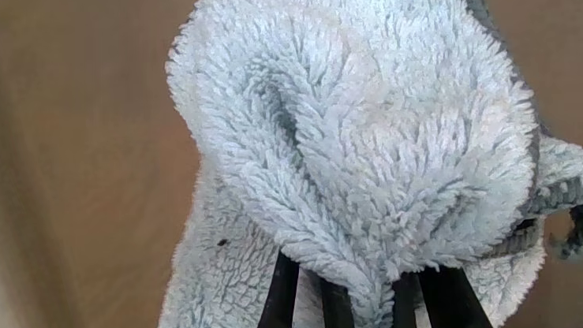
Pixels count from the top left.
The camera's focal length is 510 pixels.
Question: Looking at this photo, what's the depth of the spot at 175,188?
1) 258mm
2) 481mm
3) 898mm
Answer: 2

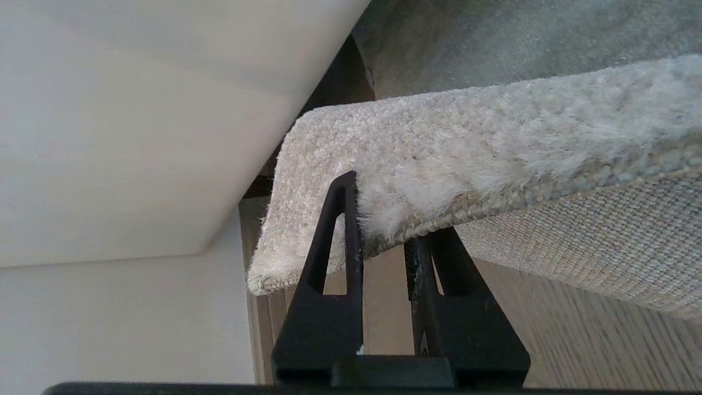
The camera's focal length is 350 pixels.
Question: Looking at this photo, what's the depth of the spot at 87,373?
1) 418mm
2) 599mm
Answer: 2

